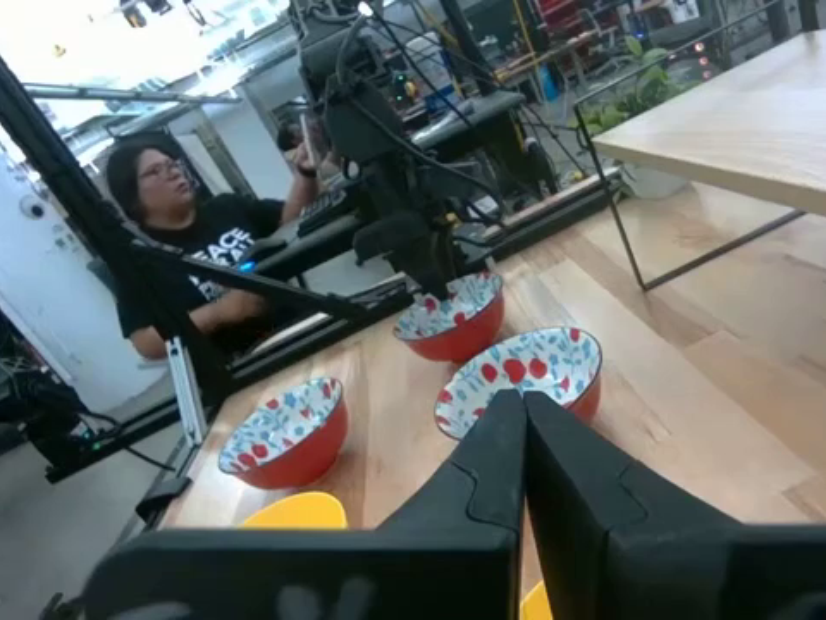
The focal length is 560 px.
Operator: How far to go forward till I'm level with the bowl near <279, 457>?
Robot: 0.269 m.
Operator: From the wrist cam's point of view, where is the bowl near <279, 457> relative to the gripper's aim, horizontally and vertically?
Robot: Left: 0.156 m / down: 0.200 m.
